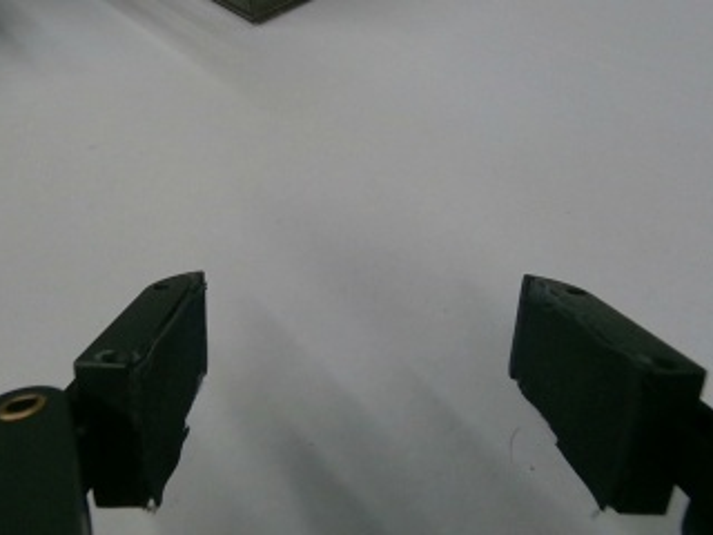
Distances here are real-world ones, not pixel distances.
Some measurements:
how far pixel (292, 435) from pixel (442, 290)
2.3 inches
Which is farther from the spot the photo was taken from, pixel (157, 489) or pixel (215, 54)?
pixel (215, 54)
Relative to the camera, is pixel (526, 373) farther off than pixel (442, 290)?
no
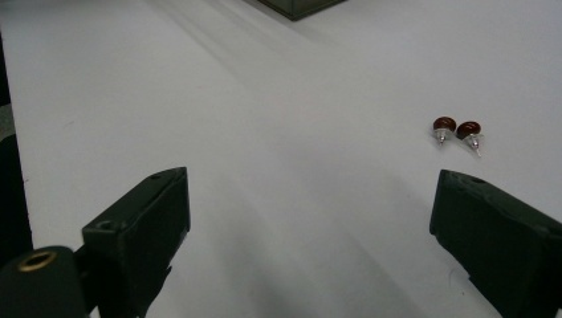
how far pixel (383, 23) from pixel (69, 190)
10.1 inches
Which is farther from the spot the photo was taken from, pixel (410, 96) or pixel (69, 190)?
pixel (410, 96)
Relative to the camera, is pixel (448, 151) farther off than pixel (383, 23)?
no
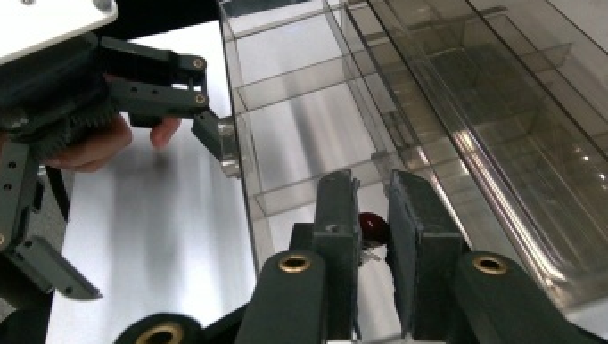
how far pixel (362, 127) from pixel (225, 248)
5.2 inches
Which is farther from the spot the photo was taken from, pixel (225, 141) or pixel (75, 332)?
pixel (75, 332)
Relative to the camera, is pixel (107, 91) farther off than pixel (225, 248)?
no
